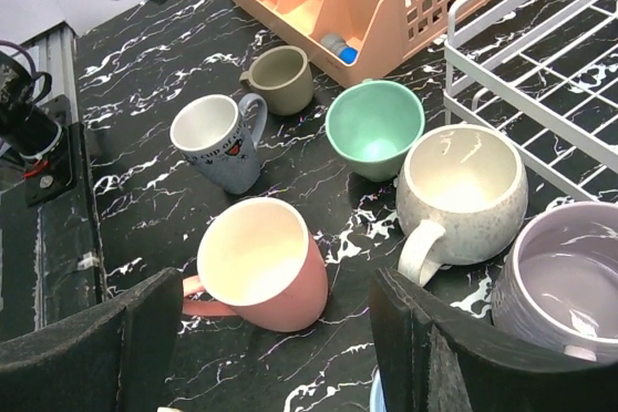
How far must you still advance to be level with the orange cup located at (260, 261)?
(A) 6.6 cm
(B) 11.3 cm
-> B
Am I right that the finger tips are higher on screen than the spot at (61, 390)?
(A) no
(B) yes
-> B
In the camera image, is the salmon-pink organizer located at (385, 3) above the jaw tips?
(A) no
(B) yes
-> B
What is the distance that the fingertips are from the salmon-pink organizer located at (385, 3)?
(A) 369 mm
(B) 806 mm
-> A
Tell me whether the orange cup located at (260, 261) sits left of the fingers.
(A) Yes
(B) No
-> A
